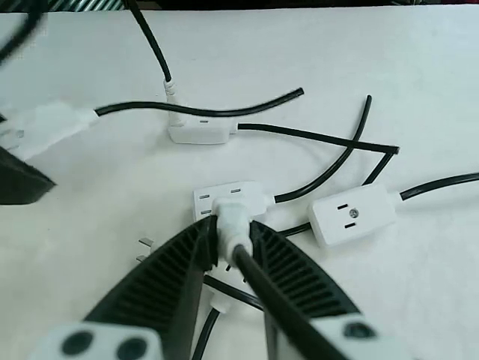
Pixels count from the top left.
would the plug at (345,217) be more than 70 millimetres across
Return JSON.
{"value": false}
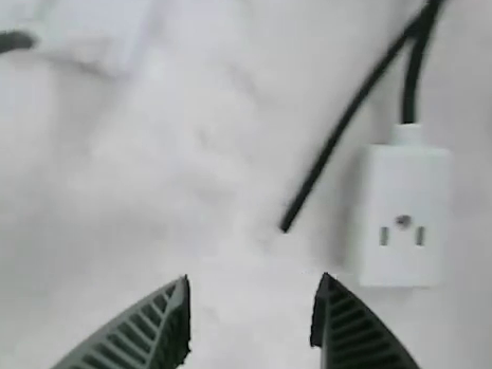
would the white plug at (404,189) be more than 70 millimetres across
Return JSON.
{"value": false}
